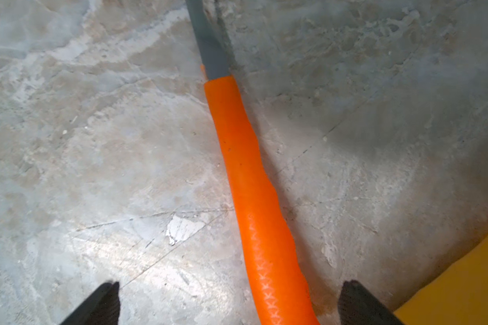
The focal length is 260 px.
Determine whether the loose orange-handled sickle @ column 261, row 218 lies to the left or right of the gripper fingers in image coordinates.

right

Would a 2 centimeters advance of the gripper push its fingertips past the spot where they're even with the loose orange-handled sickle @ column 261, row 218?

no

